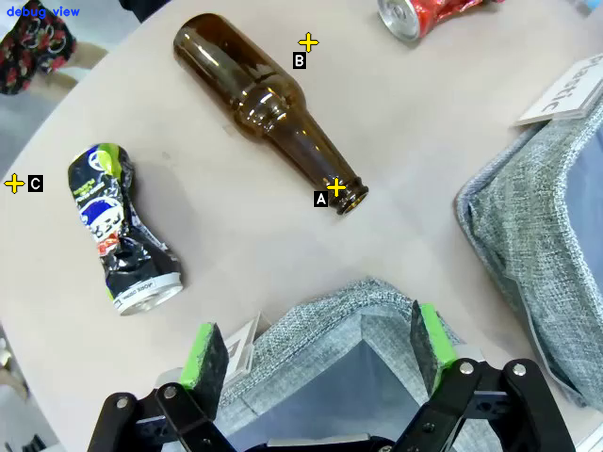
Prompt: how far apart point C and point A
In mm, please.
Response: 386 mm or so.

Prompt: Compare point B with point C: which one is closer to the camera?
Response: The closer one is point B.

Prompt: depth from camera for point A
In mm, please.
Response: I'd estimate 210 mm.

